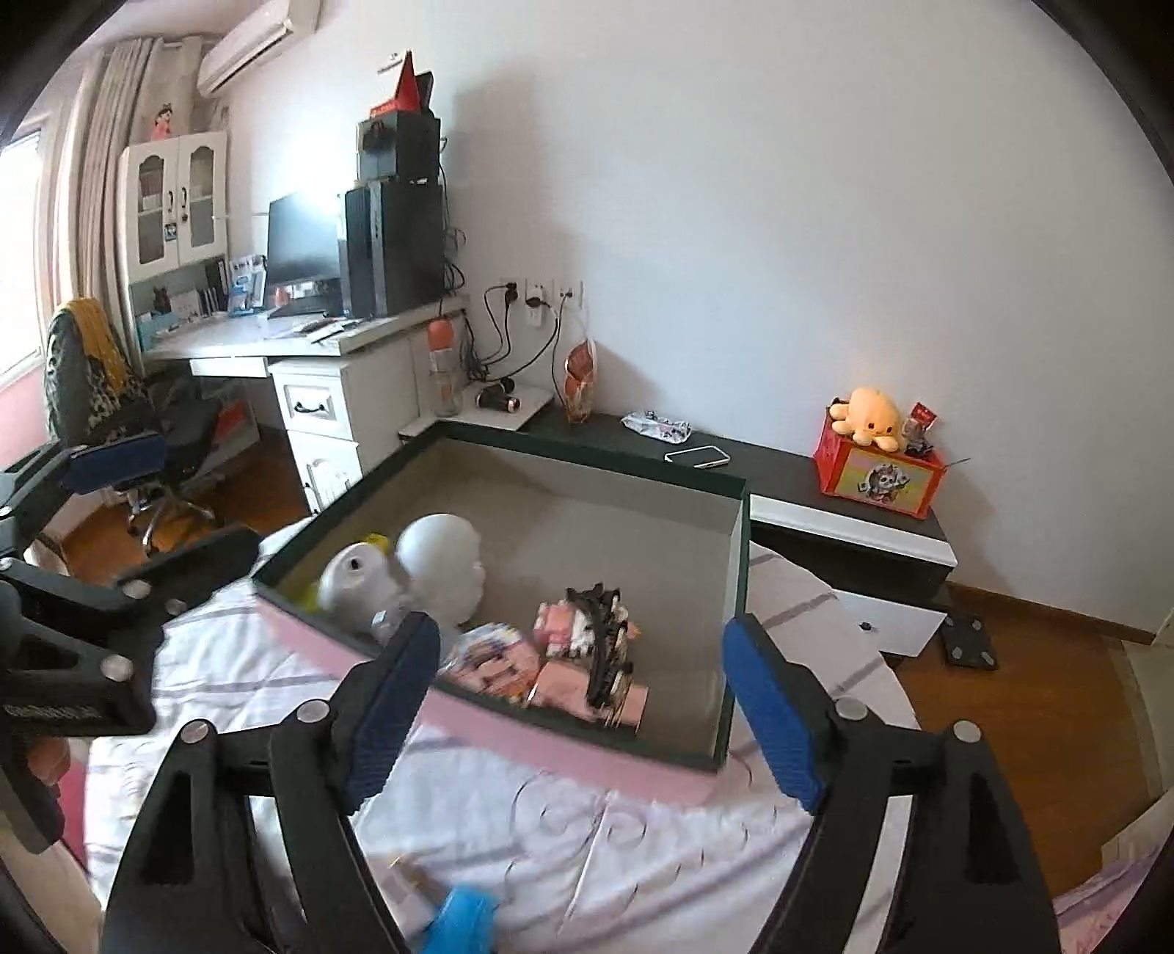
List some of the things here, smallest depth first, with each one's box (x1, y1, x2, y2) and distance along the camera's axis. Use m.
1. blue plastic object: [723, 618, 825, 813], 0.072 m
2. white round figurine: [318, 542, 409, 633], 0.232 m
3. white round figurine: [395, 514, 485, 627], 0.246 m
4. pink and green box: [254, 421, 749, 804], 0.368 m
5. orange octopus plush toy: [829, 387, 903, 453], 0.884 m
6. red box: [814, 412, 947, 519], 0.911 m
7. black computer tower: [366, 178, 445, 316], 0.942 m
8. clear bottle: [427, 318, 462, 418], 1.110 m
9. computer monitor: [266, 191, 341, 314], 1.148 m
10. red box: [213, 399, 249, 446], 1.788 m

